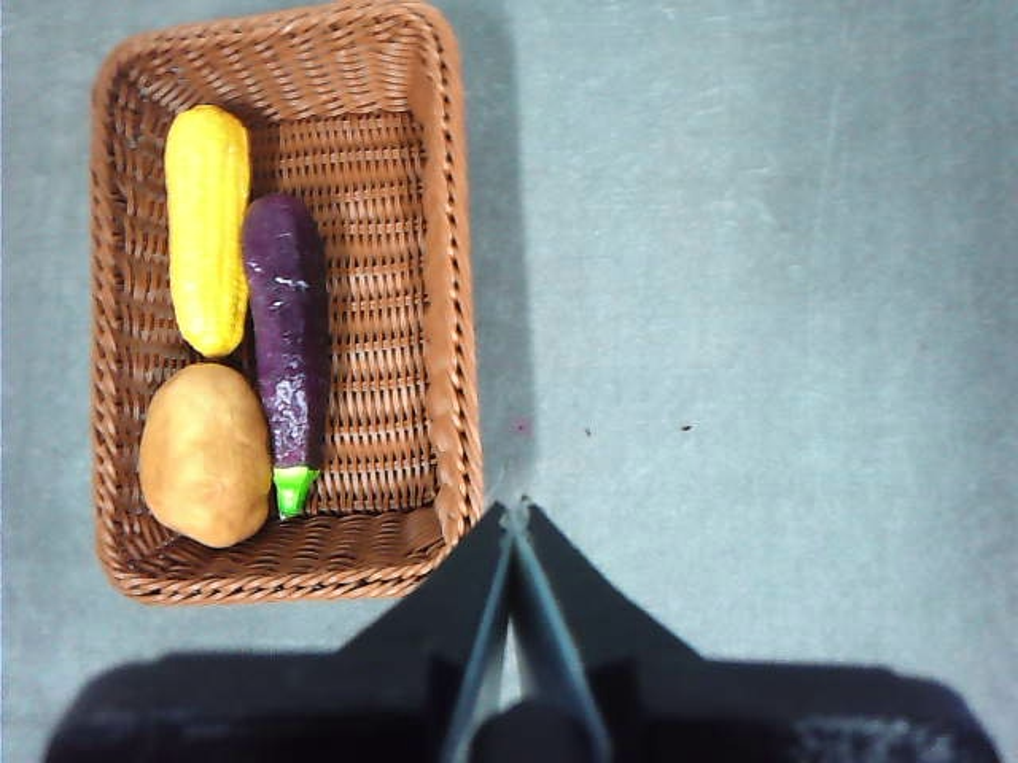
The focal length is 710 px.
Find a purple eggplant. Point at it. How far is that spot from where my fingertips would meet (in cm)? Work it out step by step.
Where the fingertips would meet: at (520, 517), depth ≈ 13.4 cm
Purple eggplant: at (288, 344), depth ≈ 36.6 cm
Forward = object depth − fingertip depth = 36.6 − 13.4 = 23.2 cm
Right of the fingertips ≈ -11.9 cm
Down from the fingertips ≈ -4.4 cm
Straight-line distance = √(forward² + right² + down²) = √(23.2² + (-11.9)² + (-4.4)²) = 26.4 cm
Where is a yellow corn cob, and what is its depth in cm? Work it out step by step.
Position in the image: (209, 224)
Edge pixels: (207, 105), (207, 356)
Apparent span = 356 − 105 = 251 px
Real span ≈ 13.1 cm
Distance = focal length × real span / apparent span = 710 × 13.1 / 251 = 37.1 cm
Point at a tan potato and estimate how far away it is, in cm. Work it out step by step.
Position in the image: (205, 455)
Edge pixels: (205, 363), (205, 544)
Apparent span = 544 − 363 = 181 px
Real span ≈ 9.0 cm
Distance = focal length × real span / apparent span = 710 × 9.0 / 181 = 35.3 cm
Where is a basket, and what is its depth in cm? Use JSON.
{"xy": [384, 193], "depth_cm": 41.0}
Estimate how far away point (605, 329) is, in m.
0.401
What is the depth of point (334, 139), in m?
0.413
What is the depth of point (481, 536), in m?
0.111
